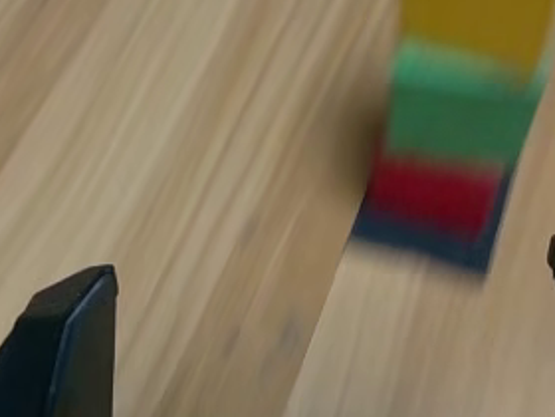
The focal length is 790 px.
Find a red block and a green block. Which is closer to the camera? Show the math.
Red block: pixel (444, 197), depth ≈ 26.2 cm
Green block: pixel (458, 104), depth ≈ 22.4 cm
Depths: 22.4 < 26.2
Closer: green block
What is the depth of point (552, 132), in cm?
29.0
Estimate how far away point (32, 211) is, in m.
0.288
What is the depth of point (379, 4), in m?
0.330
